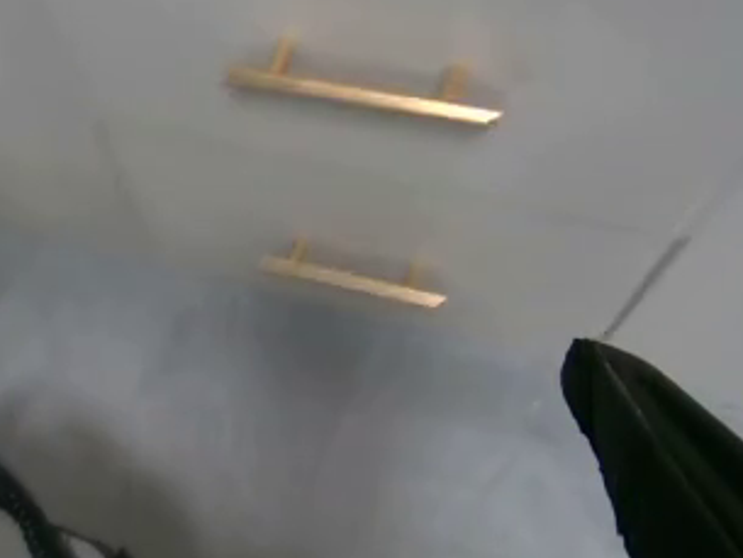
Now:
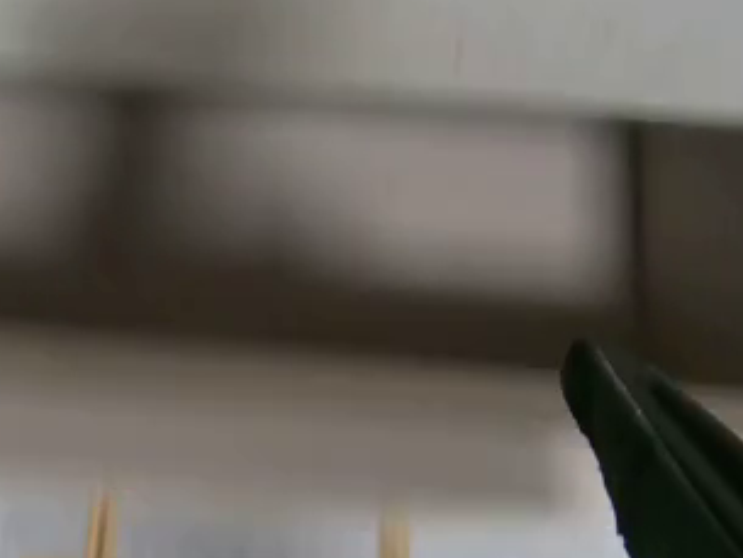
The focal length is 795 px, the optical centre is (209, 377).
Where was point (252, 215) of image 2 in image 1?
hidden
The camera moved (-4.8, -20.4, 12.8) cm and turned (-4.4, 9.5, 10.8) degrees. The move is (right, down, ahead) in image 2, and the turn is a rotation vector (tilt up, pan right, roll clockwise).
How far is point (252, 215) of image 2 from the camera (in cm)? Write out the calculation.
In image 1: hidden, so can't triangulate
Estimated depth ≈ 33.8 cm
